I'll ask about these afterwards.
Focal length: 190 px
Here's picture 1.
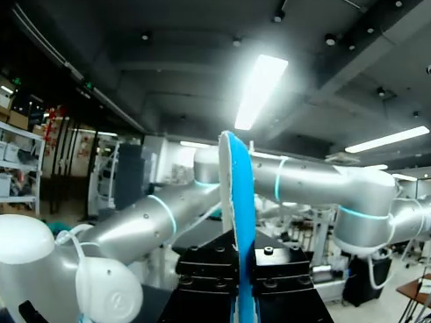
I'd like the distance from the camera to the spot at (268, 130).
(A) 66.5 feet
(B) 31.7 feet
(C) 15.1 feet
C
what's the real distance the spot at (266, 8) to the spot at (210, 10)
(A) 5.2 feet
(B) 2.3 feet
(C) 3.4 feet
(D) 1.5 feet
B
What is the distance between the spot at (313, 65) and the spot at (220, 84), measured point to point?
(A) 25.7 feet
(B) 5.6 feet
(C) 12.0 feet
B
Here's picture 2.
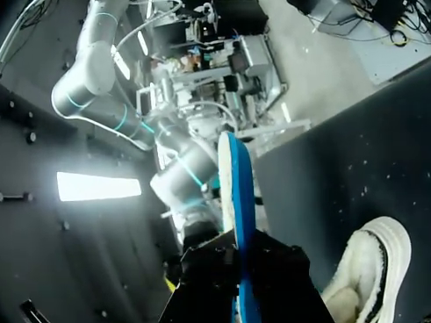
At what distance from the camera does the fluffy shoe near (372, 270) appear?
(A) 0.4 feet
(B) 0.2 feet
A
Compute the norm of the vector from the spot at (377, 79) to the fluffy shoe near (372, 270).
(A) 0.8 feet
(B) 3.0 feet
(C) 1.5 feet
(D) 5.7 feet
B
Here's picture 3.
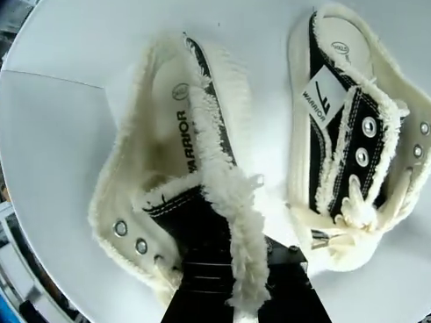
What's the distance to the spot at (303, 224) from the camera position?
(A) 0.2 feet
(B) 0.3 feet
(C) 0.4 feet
C
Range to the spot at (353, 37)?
0.3 feet
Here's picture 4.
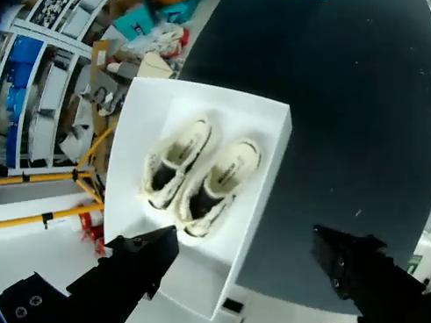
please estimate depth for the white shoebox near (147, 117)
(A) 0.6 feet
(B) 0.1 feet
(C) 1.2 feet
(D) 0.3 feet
C
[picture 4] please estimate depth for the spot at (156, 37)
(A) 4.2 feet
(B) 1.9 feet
A
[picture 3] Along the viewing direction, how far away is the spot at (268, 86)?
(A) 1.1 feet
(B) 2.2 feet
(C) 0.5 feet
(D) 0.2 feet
C
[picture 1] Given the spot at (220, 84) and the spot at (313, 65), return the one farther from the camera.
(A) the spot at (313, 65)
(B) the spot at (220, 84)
B
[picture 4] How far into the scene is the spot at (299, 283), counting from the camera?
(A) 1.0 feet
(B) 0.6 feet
A
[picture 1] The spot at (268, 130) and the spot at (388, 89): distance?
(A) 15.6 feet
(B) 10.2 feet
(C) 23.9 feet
B
